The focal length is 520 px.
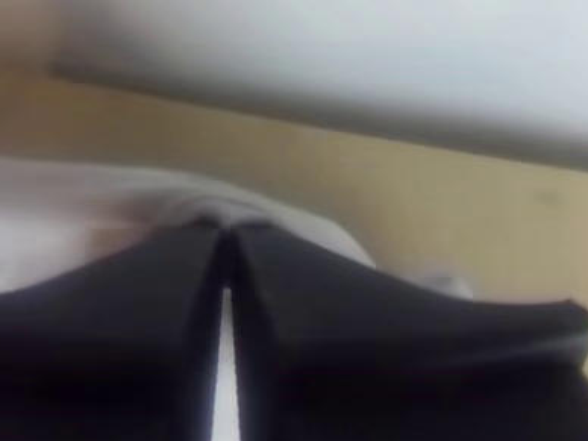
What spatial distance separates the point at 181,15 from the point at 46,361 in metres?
0.732

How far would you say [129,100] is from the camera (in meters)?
0.692

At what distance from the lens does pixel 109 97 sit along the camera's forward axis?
70.4 centimetres

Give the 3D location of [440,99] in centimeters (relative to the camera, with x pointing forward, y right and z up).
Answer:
(62.8, 18.6, 14.5)

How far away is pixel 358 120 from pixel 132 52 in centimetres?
39.8

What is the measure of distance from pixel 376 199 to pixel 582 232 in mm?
209

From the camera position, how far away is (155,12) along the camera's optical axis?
27.88 inches

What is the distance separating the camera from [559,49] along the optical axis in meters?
0.497

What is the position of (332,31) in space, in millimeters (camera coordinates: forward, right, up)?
(608, 50, 230)

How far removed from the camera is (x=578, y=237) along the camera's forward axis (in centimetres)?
43.7

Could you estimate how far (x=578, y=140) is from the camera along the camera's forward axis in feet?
1.922

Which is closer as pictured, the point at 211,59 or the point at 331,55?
the point at 331,55

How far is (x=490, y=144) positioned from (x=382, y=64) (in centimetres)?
18.3

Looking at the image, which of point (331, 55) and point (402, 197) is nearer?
point (402, 197)

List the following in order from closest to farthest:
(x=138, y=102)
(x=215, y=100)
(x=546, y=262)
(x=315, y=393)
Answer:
(x=315, y=393), (x=546, y=262), (x=138, y=102), (x=215, y=100)

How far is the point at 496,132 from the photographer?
633mm

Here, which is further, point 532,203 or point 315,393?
point 532,203

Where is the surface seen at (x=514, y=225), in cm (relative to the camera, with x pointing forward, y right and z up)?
(46.3, 20.7, -1.3)

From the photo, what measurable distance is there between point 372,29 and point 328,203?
0.223m

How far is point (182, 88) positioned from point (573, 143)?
60.9 centimetres

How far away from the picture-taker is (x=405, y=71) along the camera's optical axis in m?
0.617

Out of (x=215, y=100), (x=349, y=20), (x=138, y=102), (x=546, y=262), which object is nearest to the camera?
(x=546, y=262)

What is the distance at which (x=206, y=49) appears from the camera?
0.730 m
